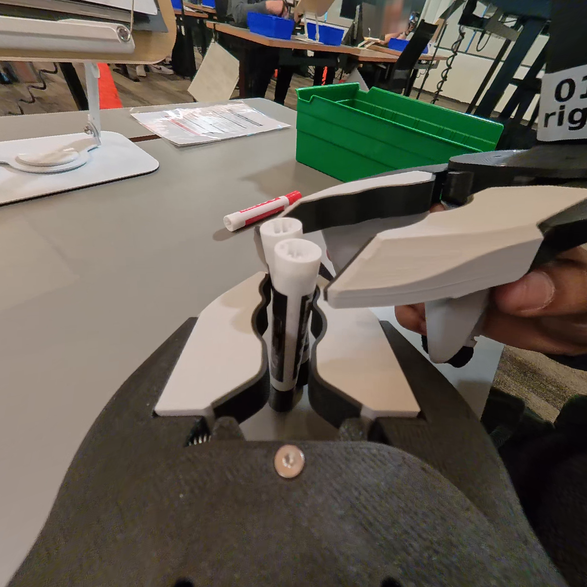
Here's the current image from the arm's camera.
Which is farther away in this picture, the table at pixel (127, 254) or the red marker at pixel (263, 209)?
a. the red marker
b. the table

a

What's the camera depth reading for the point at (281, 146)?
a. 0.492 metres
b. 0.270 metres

a

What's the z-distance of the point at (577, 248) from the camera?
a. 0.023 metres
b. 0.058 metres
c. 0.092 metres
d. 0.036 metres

c

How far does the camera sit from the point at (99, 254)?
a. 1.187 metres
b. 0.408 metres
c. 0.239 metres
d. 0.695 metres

c

